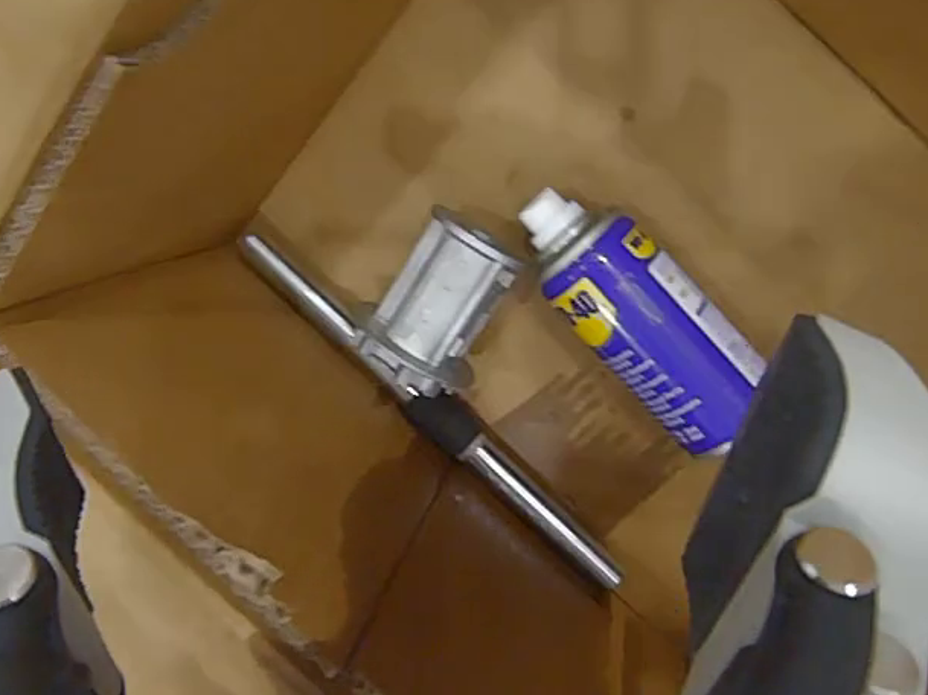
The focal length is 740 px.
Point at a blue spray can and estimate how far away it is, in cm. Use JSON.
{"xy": [608, 276], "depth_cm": 26.4}
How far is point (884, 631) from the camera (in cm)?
7.8
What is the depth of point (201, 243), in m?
0.309
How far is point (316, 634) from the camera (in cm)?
20.7
